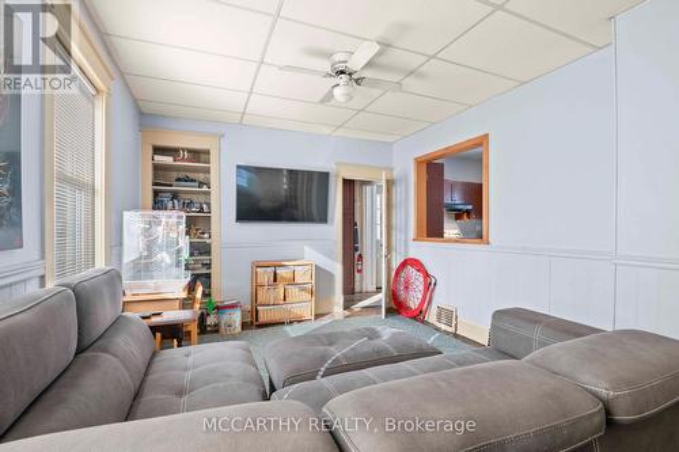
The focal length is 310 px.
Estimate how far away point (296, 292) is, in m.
3.996
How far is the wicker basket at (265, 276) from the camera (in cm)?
386.3
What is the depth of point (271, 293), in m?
3.863
